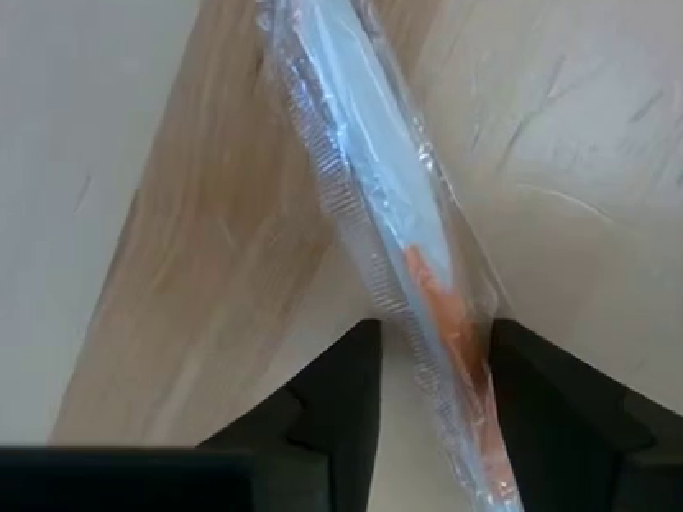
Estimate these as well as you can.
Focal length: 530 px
Depth to the point at 598,488, please.
=> Close to 6.1 cm.
Depth to the point at 279,314, please.
=> Close to 9.6 cm.
Depth to the point at 25,461, please.
=> Close to 3.7 cm.
Depth to the point at 534,511, please.
=> Close to 8.1 cm.
Depth to the point at 112,110, please.
=> Close to 9.1 cm.
Depth to the point at 38,174, please.
=> Close to 9.4 cm.
Compute the depth of the point at 370,153 in camera coordinates.
=> 8.8 cm or so.
Measure how far the point at 598,488 and the point at 370,153 are from each other.
=> ~5.8 cm
